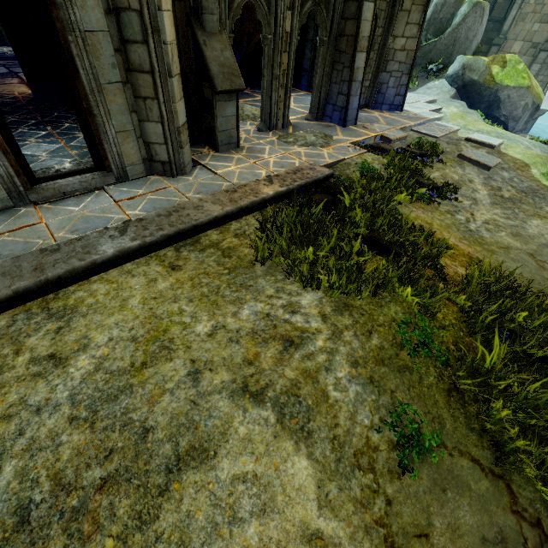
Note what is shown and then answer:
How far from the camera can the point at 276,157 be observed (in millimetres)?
6918

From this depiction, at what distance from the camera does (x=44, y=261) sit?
3561 mm

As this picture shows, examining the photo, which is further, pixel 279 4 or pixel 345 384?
pixel 279 4

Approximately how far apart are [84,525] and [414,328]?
322 centimetres

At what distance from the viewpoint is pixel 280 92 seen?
7957mm

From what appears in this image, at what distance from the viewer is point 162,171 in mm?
5785

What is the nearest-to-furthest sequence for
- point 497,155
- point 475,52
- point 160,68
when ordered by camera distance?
point 160,68, point 497,155, point 475,52

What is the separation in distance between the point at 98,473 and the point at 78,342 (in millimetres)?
1362

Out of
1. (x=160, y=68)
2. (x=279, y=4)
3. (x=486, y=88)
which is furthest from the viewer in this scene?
(x=486, y=88)

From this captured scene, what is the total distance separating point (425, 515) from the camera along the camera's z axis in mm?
2068

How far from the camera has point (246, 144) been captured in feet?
24.5

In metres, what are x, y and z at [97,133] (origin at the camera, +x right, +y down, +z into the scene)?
(-3.11, -2.48, 4.82)

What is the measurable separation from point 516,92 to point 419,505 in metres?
20.6

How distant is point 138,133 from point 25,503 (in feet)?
18.0

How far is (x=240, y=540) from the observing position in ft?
6.11

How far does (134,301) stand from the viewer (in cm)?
340

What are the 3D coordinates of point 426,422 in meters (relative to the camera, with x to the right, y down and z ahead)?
(1.38, 1.34, 2.47)

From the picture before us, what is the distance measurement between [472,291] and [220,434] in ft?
11.7

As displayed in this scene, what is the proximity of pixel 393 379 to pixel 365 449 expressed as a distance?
703 mm

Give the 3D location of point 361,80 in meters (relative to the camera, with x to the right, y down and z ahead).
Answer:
(2.82, -6.20, 8.80)

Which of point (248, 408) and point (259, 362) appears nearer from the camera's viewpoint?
point (248, 408)

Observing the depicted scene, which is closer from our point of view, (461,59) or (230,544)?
(230,544)

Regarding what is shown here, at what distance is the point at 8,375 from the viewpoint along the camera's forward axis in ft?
8.68
